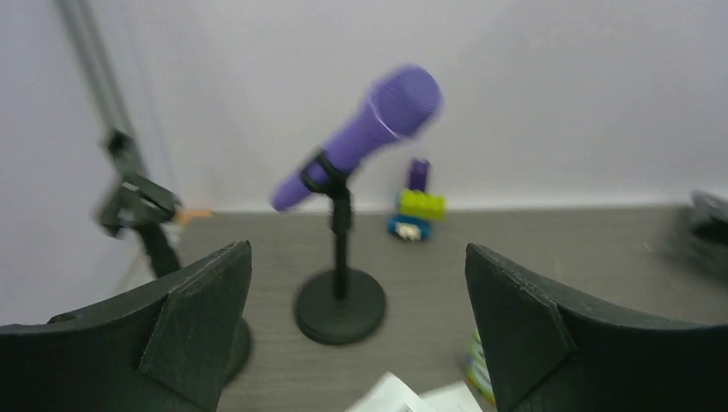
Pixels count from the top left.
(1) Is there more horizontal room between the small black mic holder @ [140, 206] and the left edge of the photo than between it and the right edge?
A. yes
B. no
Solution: B. no
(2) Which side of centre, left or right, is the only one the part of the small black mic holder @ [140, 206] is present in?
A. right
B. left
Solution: B. left
